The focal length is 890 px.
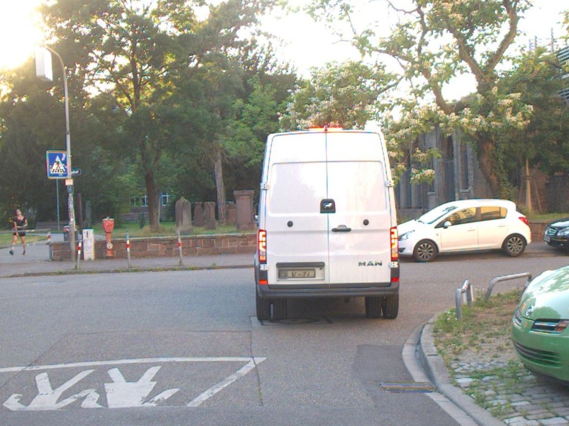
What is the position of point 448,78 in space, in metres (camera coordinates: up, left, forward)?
(4.07, -5.19, 28.30)

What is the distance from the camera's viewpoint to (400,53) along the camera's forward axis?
79.7ft

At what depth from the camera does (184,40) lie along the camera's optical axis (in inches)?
1769

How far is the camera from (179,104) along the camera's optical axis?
43.8m

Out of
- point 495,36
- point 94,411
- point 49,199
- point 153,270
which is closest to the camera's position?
point 94,411

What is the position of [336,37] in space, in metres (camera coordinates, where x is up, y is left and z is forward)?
(4.70, -1.45, 24.84)

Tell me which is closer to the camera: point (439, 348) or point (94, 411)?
point (94, 411)

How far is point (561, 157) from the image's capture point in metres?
37.6

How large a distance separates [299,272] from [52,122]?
112ft

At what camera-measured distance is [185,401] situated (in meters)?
7.37

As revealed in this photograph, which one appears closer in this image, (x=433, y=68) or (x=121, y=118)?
(x=433, y=68)

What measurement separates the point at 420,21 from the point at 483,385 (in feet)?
66.1

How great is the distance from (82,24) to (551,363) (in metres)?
38.7

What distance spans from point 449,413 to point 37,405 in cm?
343

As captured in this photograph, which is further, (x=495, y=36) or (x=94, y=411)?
(x=495, y=36)

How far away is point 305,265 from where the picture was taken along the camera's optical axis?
11722 mm

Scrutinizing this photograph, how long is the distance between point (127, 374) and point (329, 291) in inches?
141

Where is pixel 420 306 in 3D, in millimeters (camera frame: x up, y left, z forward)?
(-1453, -2207, 14521)

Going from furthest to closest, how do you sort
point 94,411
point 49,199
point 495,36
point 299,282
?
point 49,199 → point 495,36 → point 299,282 → point 94,411

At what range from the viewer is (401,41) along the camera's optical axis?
23955 mm

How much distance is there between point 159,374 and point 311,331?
3316mm

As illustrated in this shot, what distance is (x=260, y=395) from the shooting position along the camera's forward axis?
307 inches

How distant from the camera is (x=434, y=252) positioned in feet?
80.8
